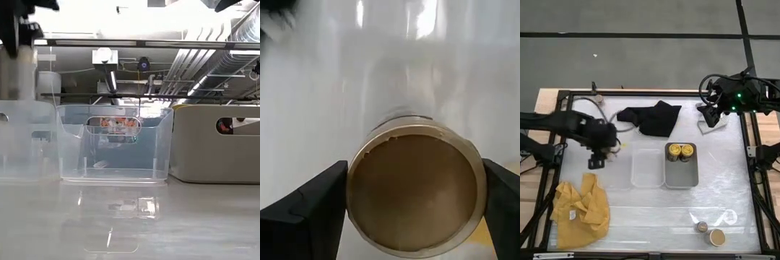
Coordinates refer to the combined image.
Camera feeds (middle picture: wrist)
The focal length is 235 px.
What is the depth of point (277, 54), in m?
0.29
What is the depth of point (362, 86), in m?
0.28
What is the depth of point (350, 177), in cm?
9.4
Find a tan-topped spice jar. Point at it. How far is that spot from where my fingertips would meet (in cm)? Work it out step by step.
Where the fingertips would meet: at (412, 172), depth ≈ 11.0 cm
Tan-topped spice jar: at (414, 191), depth ≈ 9.4 cm
Forward = object depth - fingertip depth = 9.4 - 11.0 = -1.6 cm
Right of the fingertips ≈ -0.1 cm
Down from the fingertips ≈ 0.5 cm
Distance = sqrt(forward^2 + right^2 + down^2) = sqrt((-1.6)^2 + (-0.1)^2 + 0.5^2) = 1.7 cm
